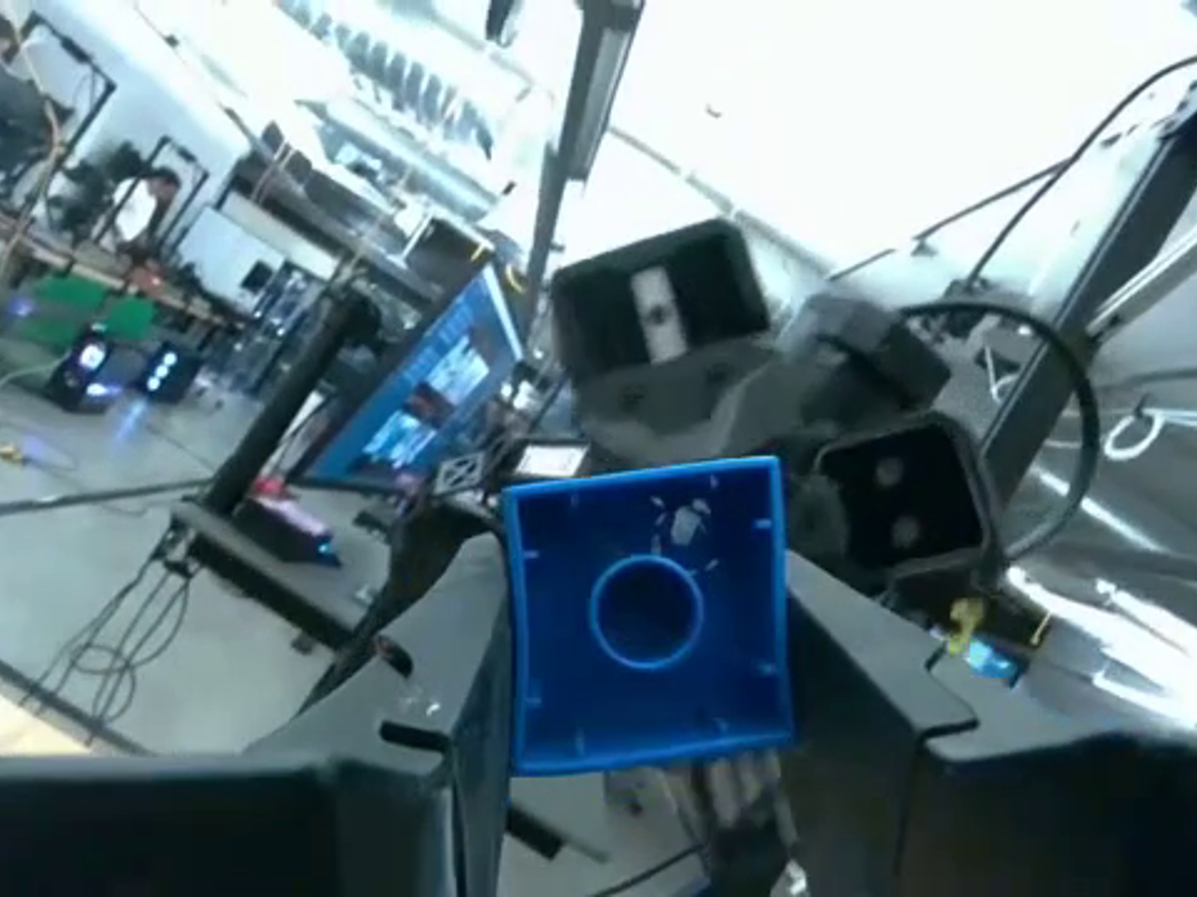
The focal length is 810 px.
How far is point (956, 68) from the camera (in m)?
2.633
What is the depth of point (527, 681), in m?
0.095
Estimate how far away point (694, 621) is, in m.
0.094
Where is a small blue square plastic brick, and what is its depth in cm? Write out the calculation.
Location: (647, 546)
Edges: (641, 471), (654, 762)
Size in pixels = √((654 - 641)² + (762 - 471)²) = 291 px
Actual size ≈ 3.4 cm
Distance = focal length · actual size / size in pixels = 810 · 3.4 / 291 = 9.5 cm
